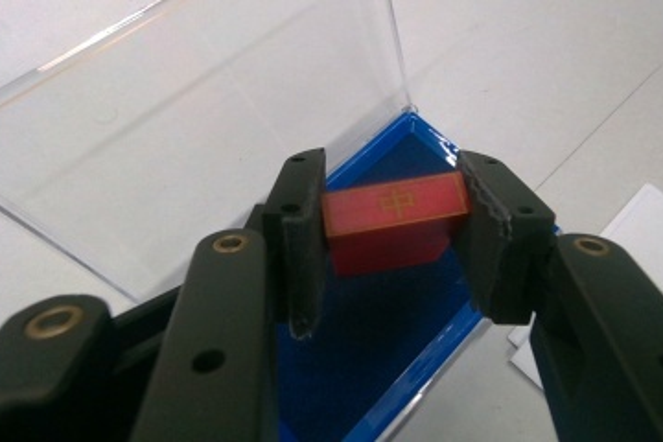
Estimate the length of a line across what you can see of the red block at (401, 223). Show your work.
Physical span ~ 3.5 cm
Edges: (326, 236), (466, 212)
Span in the image = sqrt((466 - 326)**2 + (236 - 212)**2) = 142 px
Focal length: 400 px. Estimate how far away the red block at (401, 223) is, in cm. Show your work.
Distance = focal length * physical span / span in the image = 400 * 3.5 / 142 = 9.9 cm
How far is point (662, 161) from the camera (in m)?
0.192
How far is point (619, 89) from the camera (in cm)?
20.9
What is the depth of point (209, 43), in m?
0.216
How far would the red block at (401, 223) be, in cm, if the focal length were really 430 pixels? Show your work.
Distance = focal length * physical span / span in the image = 430 * 3.5 / 142 = 10.6 cm
